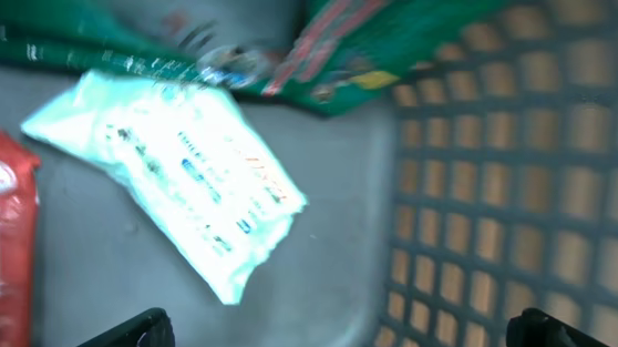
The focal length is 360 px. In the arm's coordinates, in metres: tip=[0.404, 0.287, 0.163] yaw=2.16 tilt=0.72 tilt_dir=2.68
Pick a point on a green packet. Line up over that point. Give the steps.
Green packet: pixel (366, 38)
Where the gripper would land: (214, 244)
Gap right in the picture ~ 0.053 m
Gap up in the picture ~ 0.097 m
Picture right, in the arm's axes = (cos(yaw), sin(yaw)) = (cos(2.16), sin(2.16)) = (-0.556, 0.831)
Picture up, in the arm's axes = (-sin(yaw), cos(yaw)) = (-0.831, -0.556)
Move = gap right * picture right + gap up * picture up = 0.053 * (-0.556, 0.831) + 0.097 * (-0.831, -0.556) = (-0.110, -0.010) m
New position = tip + move = (0.404, 0.287) + (-0.110, -0.010) = (0.294, 0.277) m
Distance to move = sqrt((-0.110)**2 + (-0.010)**2) = 0.110 m
Lined up already (within 0.02 m)? 0.110 >= 0.02, so no
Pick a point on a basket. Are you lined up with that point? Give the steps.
Basket: pixel (546, 195)
Where the gripper would land: (214, 244)
Gap right in the picture ~ 0.155 m
Gap up in the picture ~ 0.024 m
Picture right, in the arm's axes = (cos(yaw), sin(yaw)) = (cos(2.16), sin(2.16)) = (-0.556, 0.831)
Picture up, in the arm's axes = (-sin(yaw), cos(yaw)) = (-0.831, -0.556)
Move = gap right * picture right + gap up * picture up = 0.155 * (-0.556, 0.831) + 0.024 * (-0.831, -0.556) = (-0.106, 0.115) m
New position = tip + move = (0.404, 0.287) + (-0.106, 0.115) = (0.298, 0.402) m
Distance to move = sqrt((-0.106)**2 + 0.115**2) = 0.156 m
Lined up (within 0.02 m)? 0.156 >= 0.02, so no
